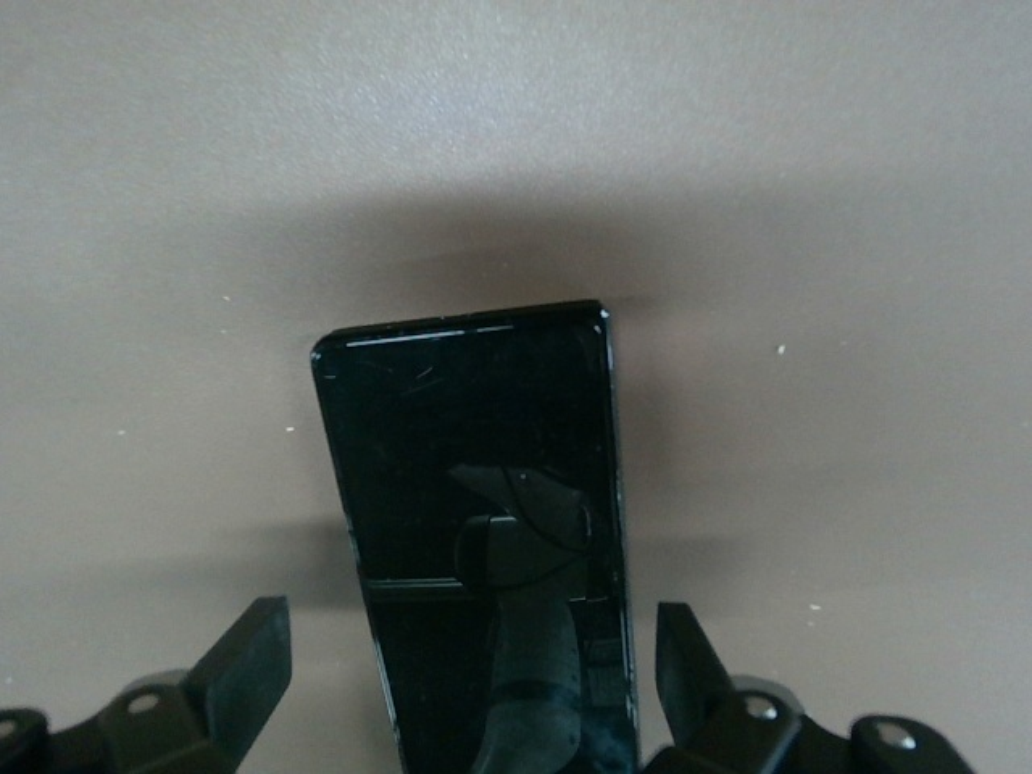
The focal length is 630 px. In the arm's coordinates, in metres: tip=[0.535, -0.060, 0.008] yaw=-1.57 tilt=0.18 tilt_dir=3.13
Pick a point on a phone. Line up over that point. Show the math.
Phone: at (478, 547)
Where the gripper would land: (479, 616)
Offset right in the picture ≈ 0.000 m
Offset up in the picture ≈ 0.023 m
Picture right, in the arm's axes = (cos(yaw), sin(yaw)) = (cos(-1.57), sin(-1.57)) = (0.001, -1.000)
Picture up, in the arm's axes = (-sin(yaw), cos(yaw)) = (1.000, 0.001)
Move = offset right × picture right + offset up × picture up = 0.000 × (0.001, -1.000) + 0.023 × (1.000, 0.001) = (0.023, 0.000) m
Goal = tip + move = (0.535, -0.060) + (0.023, 0.000) = (0.558, -0.060) m
Length of the move = √(0.023² + 0.000²) = 0.023 m
Already lined up (within 0.02 m)? 0.023 ≥ 0.02, so no
